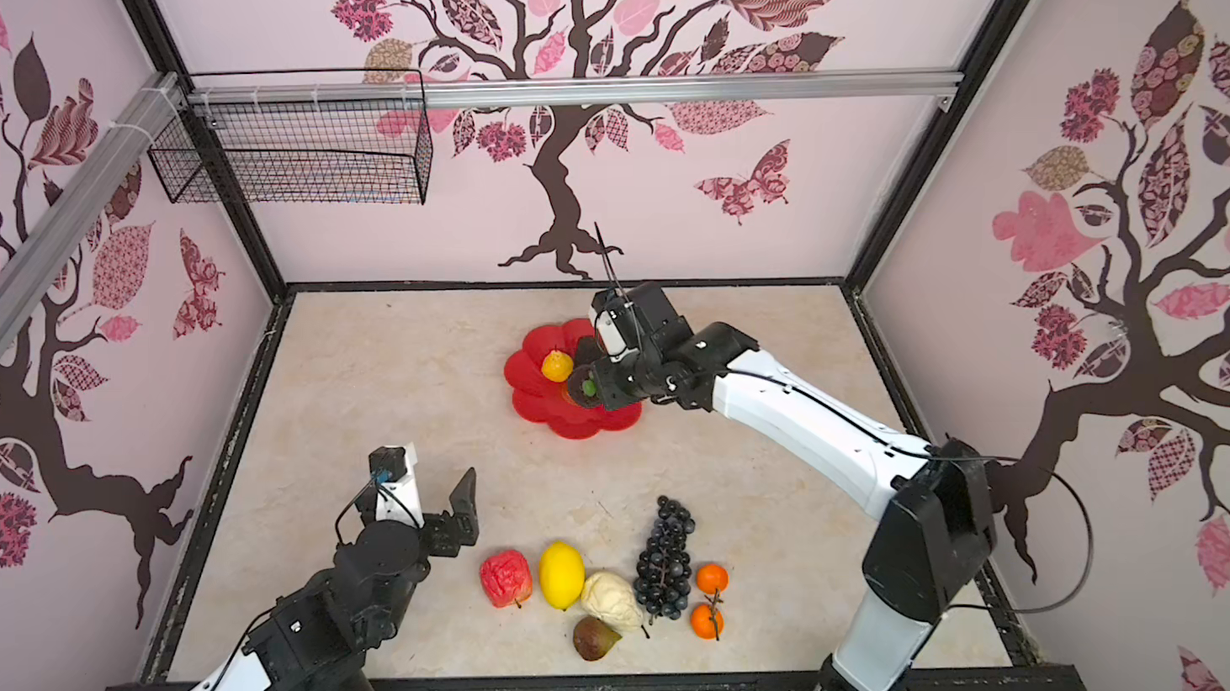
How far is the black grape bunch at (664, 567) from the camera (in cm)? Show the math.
Real size ~ 12.6 cm
Opposite edges: (661, 615), (666, 519)
Size in the image = sqrt((666 - 661)**2 + (615 - 519)**2) = 96 px
Focal length ~ 610 px
Depth = focal length * real size / size in the image = 610 * 12.6 / 96 = 80.1 cm
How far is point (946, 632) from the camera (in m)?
0.826
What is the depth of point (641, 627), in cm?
82.0
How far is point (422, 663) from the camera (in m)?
0.798
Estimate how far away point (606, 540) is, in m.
0.904
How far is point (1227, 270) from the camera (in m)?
0.602
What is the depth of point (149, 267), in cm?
87.4
